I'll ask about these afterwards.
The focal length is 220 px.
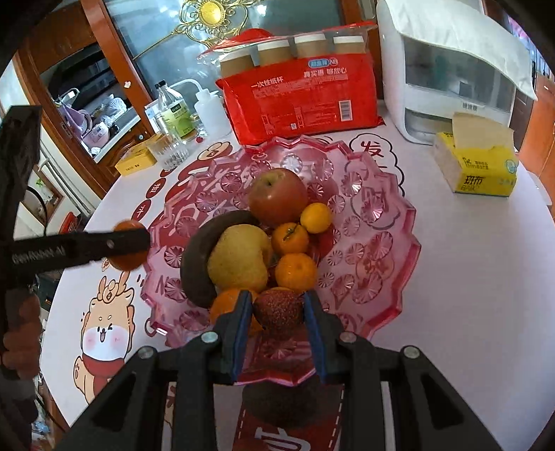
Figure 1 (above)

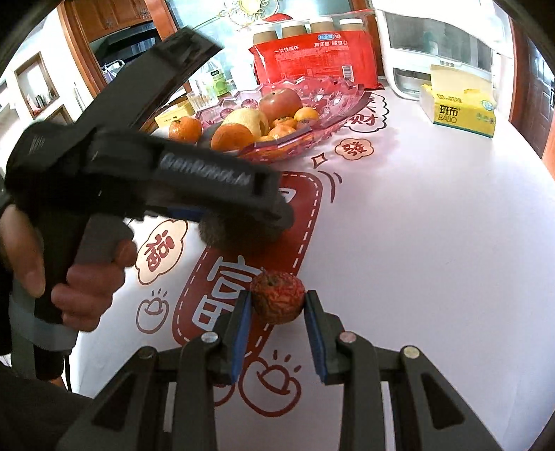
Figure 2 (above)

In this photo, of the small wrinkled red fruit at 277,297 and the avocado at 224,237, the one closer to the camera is the small wrinkled red fruit.
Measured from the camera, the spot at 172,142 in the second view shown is 2.6 inches away.
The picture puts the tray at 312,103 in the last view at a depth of 12.1 inches.
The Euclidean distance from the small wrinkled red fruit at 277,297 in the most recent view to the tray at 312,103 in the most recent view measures 12.4 inches.
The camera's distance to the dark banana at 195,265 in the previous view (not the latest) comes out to 7.9 inches.
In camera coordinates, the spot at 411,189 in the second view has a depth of 7.3 inches.
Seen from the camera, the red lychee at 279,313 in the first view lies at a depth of 4.3 inches.
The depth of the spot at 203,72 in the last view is 21.5 inches.
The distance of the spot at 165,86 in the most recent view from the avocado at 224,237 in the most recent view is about 4.4 inches.
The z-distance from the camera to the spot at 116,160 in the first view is 44.4 inches.
